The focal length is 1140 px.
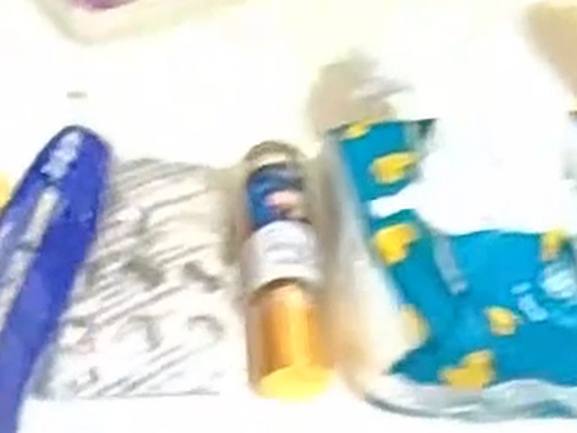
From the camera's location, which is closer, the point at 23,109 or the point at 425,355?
the point at 425,355

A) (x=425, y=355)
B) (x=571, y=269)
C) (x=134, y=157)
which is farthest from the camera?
(x=134, y=157)

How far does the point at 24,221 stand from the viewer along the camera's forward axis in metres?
0.319

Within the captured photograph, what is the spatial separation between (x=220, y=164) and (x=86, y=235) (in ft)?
0.196

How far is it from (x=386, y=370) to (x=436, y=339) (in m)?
0.016

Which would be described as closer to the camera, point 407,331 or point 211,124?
point 407,331

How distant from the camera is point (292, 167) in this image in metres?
0.355

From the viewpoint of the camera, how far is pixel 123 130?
0.371 meters

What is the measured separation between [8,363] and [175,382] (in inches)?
1.79

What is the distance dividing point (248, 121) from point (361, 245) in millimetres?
96

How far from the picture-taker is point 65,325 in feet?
1.028

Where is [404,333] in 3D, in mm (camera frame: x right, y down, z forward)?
(31, 31, 300)

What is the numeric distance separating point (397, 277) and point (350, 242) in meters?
0.019

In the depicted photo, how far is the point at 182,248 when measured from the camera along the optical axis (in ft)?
1.099

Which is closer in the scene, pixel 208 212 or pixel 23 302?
pixel 23 302

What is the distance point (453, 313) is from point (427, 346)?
0.036 ft

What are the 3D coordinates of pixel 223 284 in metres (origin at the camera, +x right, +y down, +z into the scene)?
(-0.019, 0.020, 0.334)

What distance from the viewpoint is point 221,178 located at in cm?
36.8

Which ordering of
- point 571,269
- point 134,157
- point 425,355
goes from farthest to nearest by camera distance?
point 134,157 → point 571,269 → point 425,355

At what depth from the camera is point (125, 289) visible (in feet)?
1.066

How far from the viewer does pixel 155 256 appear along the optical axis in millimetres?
331

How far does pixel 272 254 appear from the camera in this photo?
32.1 centimetres

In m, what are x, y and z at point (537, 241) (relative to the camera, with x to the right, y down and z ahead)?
(0.071, 0.007, 0.326)
